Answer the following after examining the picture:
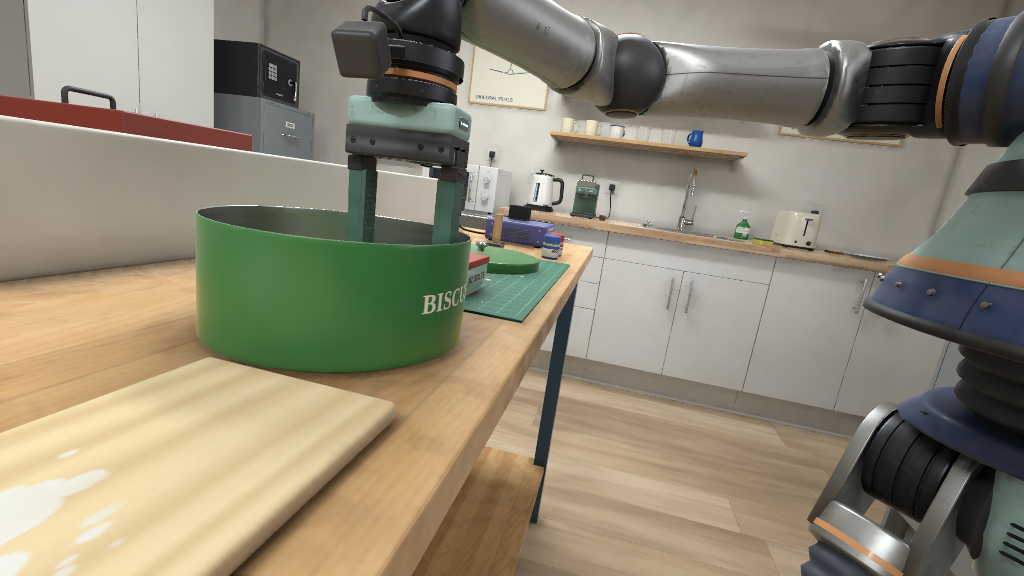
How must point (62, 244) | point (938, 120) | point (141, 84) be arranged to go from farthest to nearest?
point (141, 84) > point (938, 120) > point (62, 244)

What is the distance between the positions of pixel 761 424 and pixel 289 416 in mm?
2670

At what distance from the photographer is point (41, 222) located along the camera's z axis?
0.383 m

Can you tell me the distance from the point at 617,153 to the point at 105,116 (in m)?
2.644

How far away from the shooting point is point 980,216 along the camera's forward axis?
0.415 m

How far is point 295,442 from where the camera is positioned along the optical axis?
0.632 ft

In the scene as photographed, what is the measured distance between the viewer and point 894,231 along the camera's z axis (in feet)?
8.560

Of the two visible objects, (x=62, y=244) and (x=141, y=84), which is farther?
(x=141, y=84)

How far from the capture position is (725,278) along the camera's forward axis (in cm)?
231.4

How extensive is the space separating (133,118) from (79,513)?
2.175 ft

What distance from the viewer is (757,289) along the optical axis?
90.08 inches

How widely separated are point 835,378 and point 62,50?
3673mm

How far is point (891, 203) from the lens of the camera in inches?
101.93

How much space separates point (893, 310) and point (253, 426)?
55.1 centimetres

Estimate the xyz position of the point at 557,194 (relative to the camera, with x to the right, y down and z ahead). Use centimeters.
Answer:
(29.9, -61.4, 300.5)

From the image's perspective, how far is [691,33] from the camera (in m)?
2.670

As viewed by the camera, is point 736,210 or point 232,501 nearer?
point 232,501

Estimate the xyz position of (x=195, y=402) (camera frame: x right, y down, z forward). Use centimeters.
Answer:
(-14.7, 5.3, 21.2)

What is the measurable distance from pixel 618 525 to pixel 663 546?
14.4cm

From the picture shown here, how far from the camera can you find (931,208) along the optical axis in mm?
2550

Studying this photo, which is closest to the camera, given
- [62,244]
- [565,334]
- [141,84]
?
[62,244]

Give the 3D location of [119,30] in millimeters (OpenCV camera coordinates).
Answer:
(-1691, -1109, 1972)

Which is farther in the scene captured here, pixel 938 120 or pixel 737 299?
pixel 737 299
